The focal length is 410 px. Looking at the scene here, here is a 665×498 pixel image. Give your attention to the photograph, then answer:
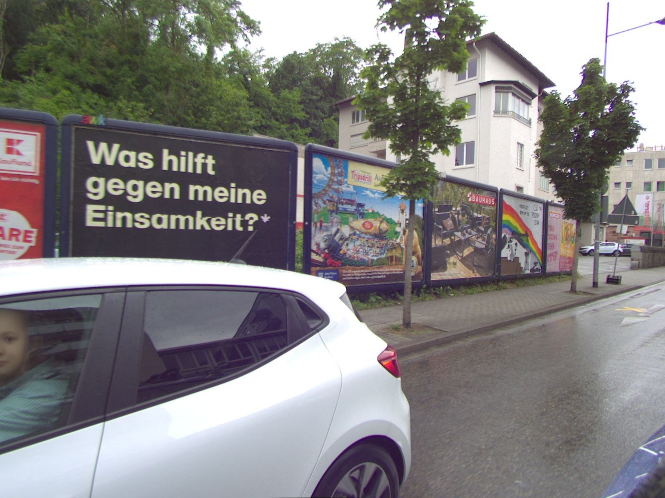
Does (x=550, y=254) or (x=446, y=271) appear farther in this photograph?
(x=550, y=254)

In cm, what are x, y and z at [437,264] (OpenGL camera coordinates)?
(269, -38, -1074)

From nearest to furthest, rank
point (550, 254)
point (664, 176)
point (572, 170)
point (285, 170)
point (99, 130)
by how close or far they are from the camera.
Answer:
point (99, 130)
point (285, 170)
point (572, 170)
point (550, 254)
point (664, 176)

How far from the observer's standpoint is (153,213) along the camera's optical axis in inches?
267

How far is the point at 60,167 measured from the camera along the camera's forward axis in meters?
6.26

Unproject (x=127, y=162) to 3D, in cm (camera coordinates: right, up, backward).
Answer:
(-335, 137, -665)

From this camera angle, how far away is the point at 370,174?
29.5 ft

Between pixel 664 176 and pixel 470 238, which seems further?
pixel 664 176

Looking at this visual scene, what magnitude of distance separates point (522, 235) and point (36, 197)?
1358 cm

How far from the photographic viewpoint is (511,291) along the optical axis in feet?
40.1

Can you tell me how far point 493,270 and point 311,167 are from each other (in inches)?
302

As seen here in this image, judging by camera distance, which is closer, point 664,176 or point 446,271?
point 446,271

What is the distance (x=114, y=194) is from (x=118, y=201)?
122 millimetres

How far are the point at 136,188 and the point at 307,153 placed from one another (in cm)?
304

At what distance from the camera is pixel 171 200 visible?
6921mm

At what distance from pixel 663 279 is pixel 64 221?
81.1ft

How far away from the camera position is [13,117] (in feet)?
19.6

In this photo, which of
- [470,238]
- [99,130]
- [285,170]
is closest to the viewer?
[99,130]

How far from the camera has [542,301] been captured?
10599mm

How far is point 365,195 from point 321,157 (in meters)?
1.38

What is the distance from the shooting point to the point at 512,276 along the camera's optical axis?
13.8m

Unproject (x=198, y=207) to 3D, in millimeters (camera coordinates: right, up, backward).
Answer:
(-2334, 699, -7094)

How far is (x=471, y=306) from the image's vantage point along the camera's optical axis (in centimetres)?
939
